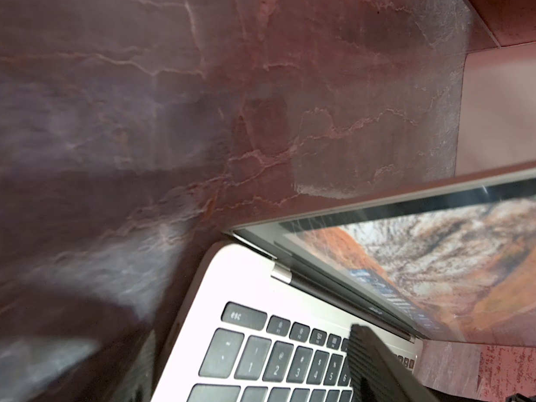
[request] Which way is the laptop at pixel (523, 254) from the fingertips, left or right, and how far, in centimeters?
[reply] right 8.5 cm
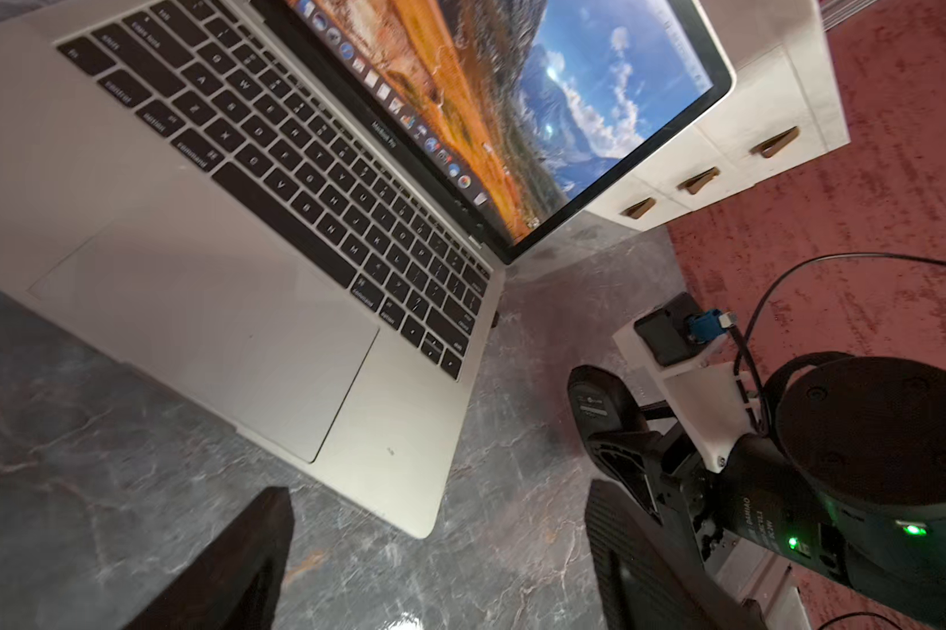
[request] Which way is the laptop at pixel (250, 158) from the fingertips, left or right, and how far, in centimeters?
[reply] left 11.1 cm
